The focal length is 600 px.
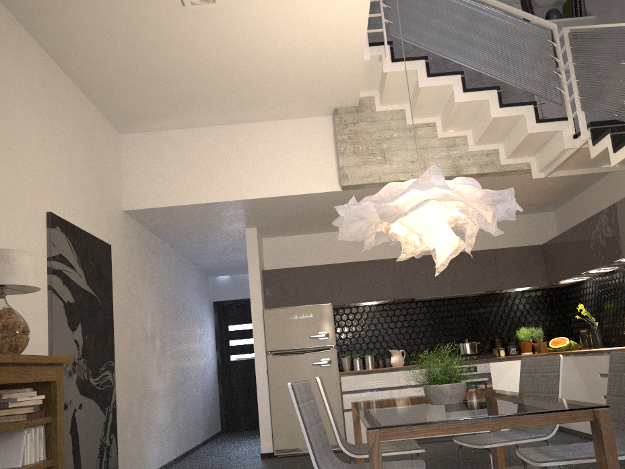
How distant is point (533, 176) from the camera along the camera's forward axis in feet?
19.3

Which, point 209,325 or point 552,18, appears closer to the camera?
point 552,18

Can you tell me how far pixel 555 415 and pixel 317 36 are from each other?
3.46m

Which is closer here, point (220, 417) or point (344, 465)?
point (344, 465)

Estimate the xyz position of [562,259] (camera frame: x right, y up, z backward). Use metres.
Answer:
(2.92, -0.30, -6.92)

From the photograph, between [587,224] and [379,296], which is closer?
[587,224]

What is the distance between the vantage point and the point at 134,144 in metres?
6.30

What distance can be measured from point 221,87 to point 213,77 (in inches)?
7.8

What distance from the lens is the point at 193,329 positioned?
883 cm

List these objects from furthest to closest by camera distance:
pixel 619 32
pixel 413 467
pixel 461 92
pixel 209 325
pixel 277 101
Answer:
pixel 209 325 → pixel 277 101 → pixel 461 92 → pixel 619 32 → pixel 413 467

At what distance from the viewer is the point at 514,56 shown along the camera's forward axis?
206 inches

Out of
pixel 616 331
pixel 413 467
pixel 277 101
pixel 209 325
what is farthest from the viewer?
pixel 209 325

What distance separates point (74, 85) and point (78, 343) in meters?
2.21

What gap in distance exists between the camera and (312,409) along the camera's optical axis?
3.03 metres

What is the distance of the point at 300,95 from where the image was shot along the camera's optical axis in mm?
5789

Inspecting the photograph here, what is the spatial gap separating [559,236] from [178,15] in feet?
16.1

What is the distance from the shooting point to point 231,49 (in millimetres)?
4886

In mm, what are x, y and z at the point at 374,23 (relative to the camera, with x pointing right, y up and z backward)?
(644, 2191, -6323)

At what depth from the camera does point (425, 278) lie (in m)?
7.44

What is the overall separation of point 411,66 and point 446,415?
3535 millimetres

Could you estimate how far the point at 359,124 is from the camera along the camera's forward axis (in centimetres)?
609

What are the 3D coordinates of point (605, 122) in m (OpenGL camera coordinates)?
(2.36, 0.90, -4.82)

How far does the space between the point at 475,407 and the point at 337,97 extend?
3787mm
